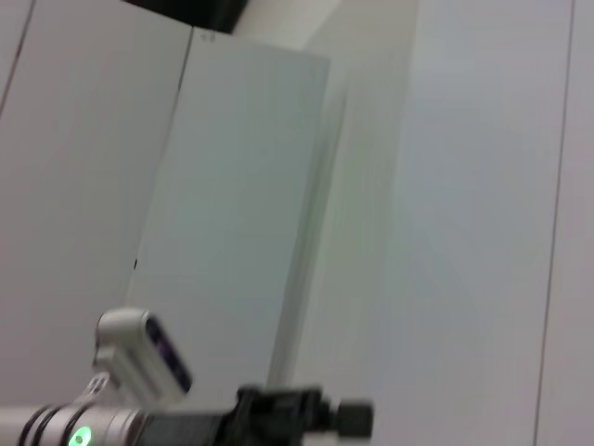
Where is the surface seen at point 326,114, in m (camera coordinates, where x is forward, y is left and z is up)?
(1.505, -0.061, 0.296)

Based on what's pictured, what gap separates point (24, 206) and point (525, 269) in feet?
3.857

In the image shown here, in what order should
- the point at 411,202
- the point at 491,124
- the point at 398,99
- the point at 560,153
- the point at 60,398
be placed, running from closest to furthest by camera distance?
the point at 560,153 → the point at 491,124 → the point at 411,202 → the point at 398,99 → the point at 60,398

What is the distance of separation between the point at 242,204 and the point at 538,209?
35.30 inches

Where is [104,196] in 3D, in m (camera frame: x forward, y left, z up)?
(1.418, 0.499, 0.072)

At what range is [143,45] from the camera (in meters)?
1.486

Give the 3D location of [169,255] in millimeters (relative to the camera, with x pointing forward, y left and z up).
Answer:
(1417, 338, -75)

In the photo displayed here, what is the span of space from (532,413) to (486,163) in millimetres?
327

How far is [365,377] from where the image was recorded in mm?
943

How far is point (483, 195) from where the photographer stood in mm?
757

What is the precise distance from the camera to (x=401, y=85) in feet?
3.605

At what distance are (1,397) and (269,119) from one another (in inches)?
36.54

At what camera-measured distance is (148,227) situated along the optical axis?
56.29 inches

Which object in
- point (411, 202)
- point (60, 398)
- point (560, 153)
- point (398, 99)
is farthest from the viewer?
point (60, 398)

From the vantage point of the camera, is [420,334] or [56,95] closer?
[420,334]

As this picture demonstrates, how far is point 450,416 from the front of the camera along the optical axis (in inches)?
28.17

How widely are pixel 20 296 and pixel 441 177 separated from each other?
1033 mm

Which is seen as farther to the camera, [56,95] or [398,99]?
[56,95]

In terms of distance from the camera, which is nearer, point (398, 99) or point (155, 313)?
point (398, 99)

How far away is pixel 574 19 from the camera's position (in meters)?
0.674

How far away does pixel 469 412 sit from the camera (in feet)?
2.255

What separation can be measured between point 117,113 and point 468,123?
0.959 meters

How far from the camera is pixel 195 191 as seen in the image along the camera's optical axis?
1.448m
